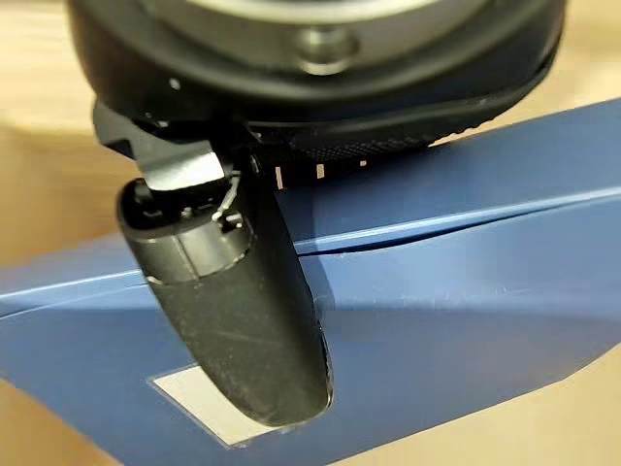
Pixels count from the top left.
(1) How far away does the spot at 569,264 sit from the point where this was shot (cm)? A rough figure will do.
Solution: 11cm.
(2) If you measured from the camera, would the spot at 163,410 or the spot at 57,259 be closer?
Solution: The spot at 57,259.
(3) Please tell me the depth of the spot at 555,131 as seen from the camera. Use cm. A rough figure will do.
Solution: 10cm.
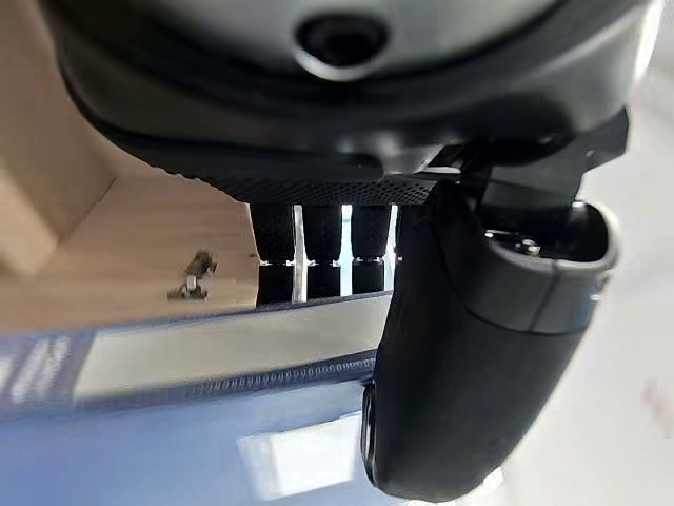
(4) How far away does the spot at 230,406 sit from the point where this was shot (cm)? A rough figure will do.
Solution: 11cm.
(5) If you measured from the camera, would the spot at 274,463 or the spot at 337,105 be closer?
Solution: The spot at 337,105.
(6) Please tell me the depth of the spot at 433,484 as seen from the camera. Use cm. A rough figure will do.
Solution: 9cm.
